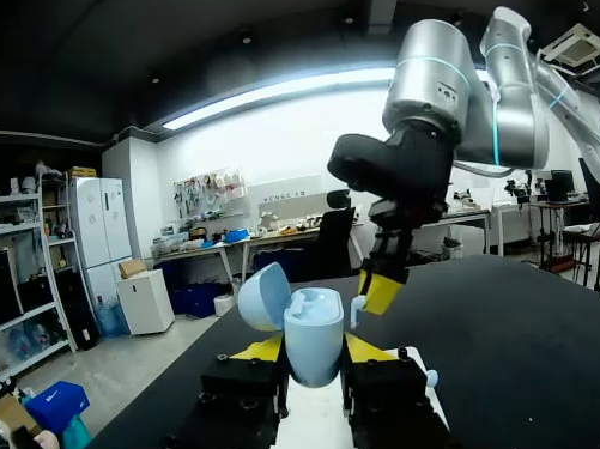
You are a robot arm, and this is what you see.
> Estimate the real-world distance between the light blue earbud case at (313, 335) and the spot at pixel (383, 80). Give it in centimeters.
Approximately 353.4 cm.
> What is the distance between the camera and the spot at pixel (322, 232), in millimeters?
Approximately 2071 mm.
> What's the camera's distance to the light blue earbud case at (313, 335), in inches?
Approximately 3.6 in.
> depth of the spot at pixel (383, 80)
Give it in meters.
Approximately 2.828 m.
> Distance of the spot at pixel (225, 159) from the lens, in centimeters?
Approximately 326.9 cm.
